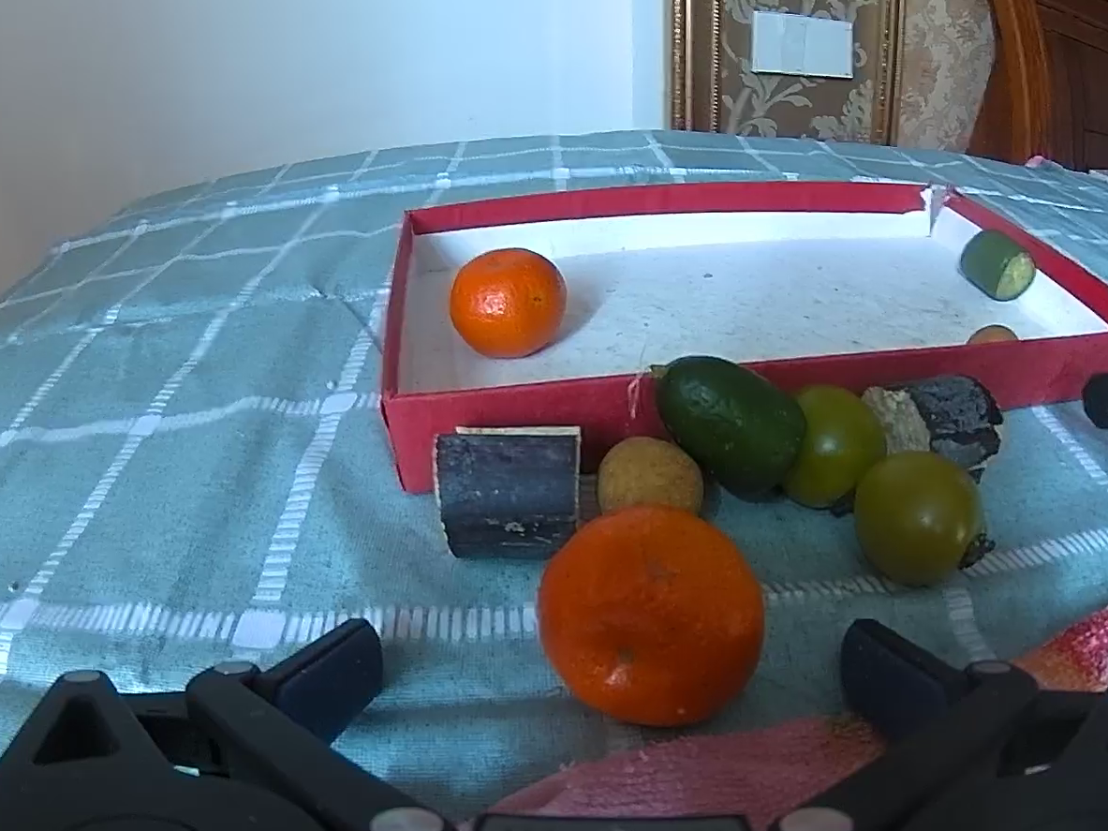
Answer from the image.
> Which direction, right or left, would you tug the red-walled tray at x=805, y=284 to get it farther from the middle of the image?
right
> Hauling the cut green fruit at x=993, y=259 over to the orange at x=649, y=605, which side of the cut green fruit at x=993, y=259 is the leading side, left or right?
left
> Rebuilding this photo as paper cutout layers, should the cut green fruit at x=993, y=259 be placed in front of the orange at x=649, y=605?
no
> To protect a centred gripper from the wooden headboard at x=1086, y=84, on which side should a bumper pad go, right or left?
right
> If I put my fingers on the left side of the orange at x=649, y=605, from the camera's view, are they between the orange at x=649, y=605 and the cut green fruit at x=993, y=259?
no
